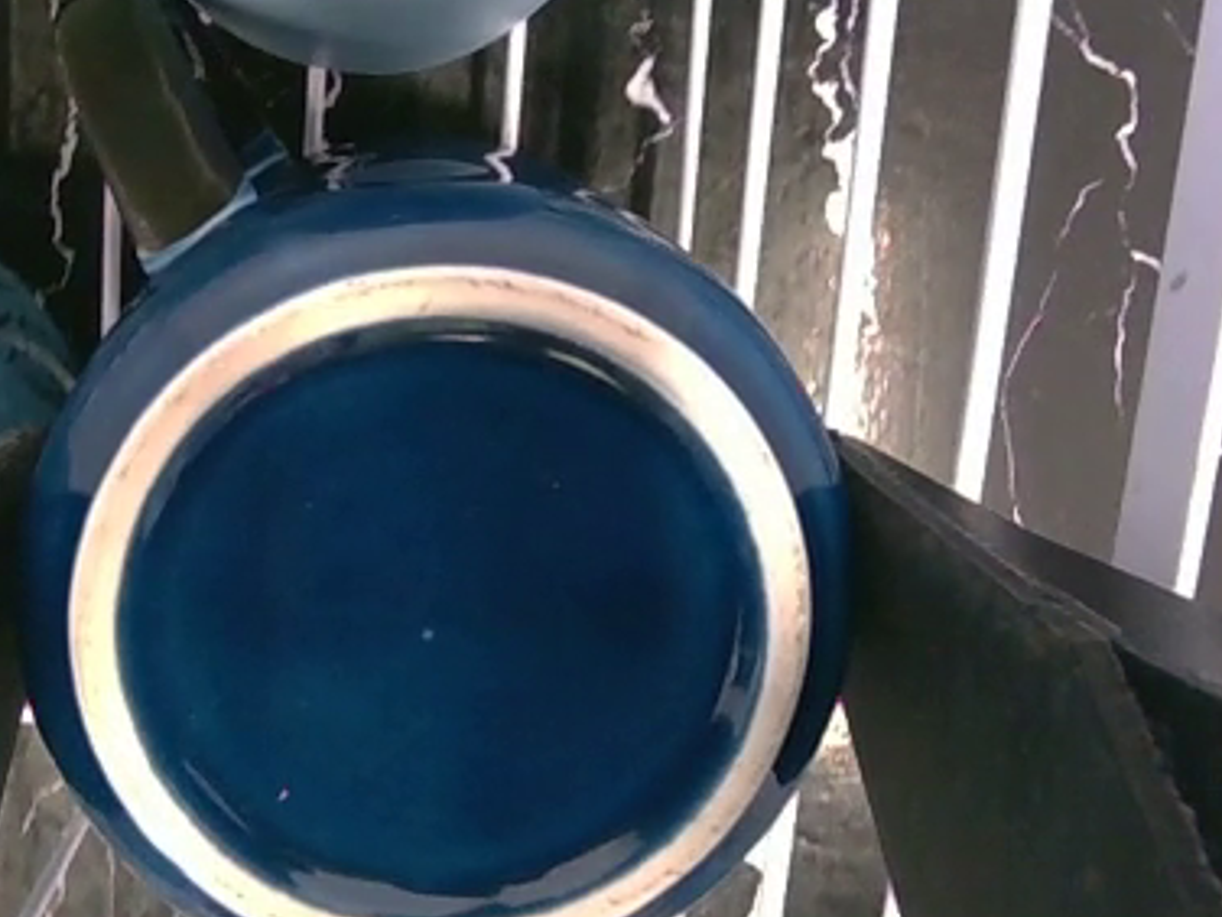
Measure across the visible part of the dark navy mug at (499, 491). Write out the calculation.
Actual size ≈ 7.5 cm
Edges: (43, 460), (844, 515)
Size in pixels = √((844 − 43)² + (515 − 460)²) = 803 px
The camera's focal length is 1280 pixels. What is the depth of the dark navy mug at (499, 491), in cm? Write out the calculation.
Depth = focal length × actual size / size in pixels = 1280 × 7.5 / 803 = 12.0 cm
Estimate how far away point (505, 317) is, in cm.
11.2
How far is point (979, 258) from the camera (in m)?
0.24
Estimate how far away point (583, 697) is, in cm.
11.9
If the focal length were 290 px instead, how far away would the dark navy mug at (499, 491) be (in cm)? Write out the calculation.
Depth = focal length × actual size / size in pixels = 290 × 7.5 / 803 = 2.7 cm
